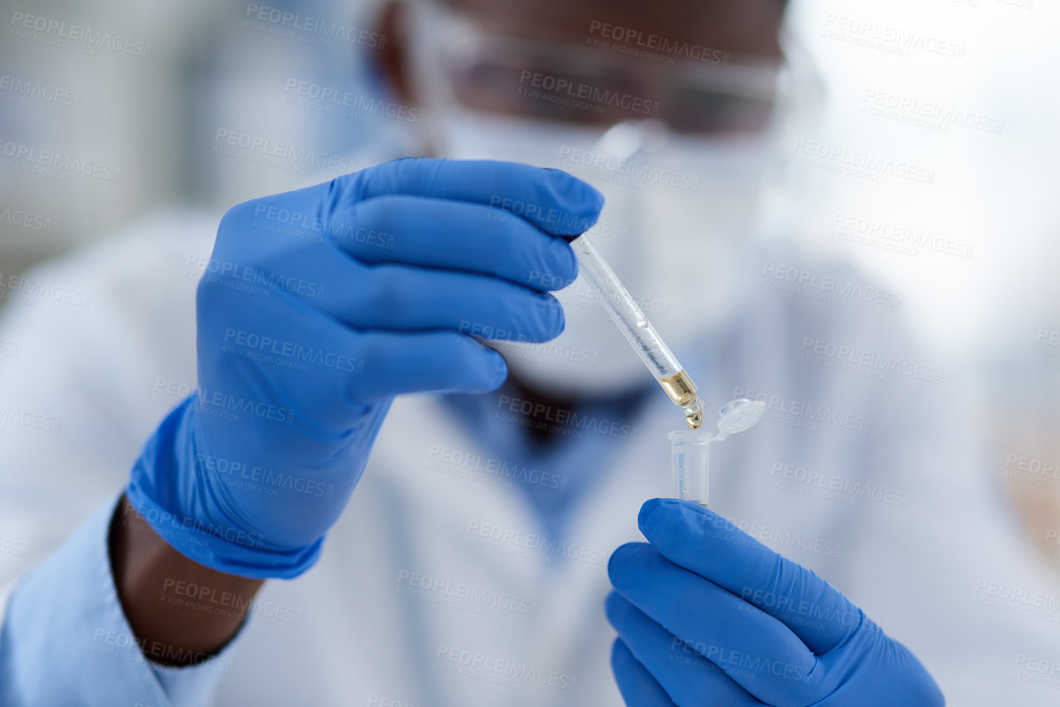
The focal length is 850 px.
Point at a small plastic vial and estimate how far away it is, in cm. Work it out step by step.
Position in the image: (700, 448)
Opposite edges: (674, 494), (748, 400)
Size in the image = √((748 − 674)² + (494 − 400)²) = 120 px
Physical size ≈ 3.6 cm
Depth = focal length × physical size ÷ size in the image = 850 × 3.6 ÷ 120 = 25.5 cm
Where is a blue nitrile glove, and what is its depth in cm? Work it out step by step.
Position in the image: (346, 340)
Opposite edges: (156, 528), (525, 166)
Size in the image = √((525 − 156)² + (528 − 166)²) = 517 px
Physical size ≈ 14.8 cm
Depth = focal length × physical size ÷ size in the image = 850 × 14.8 ÷ 517 = 24.3 cm
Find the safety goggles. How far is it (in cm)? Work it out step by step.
Position in the image: (601, 82)
Opposite edges: (442, 59), (773, 104)
Size in the image = √((773 − 442)² + (104 − 59)²) = 334 px
Physical size ≈ 15.8 cm
Depth = focal length × physical size ÷ size in the image = 850 × 15.8 ÷ 334 = 40.2 cm
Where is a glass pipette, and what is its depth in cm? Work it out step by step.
Position in the image: (639, 331)
Opposite edges: (574, 237), (701, 424)
Size in the image = √((701 − 574)² + (424 − 237)²) = 226 px
Physical size ≈ 6.6 cm
Depth = focal length × physical size ÷ size in the image = 850 × 6.6 ÷ 226 = 24.8 cm
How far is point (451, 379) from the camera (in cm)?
23.3
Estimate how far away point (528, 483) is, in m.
0.406
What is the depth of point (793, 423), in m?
0.409
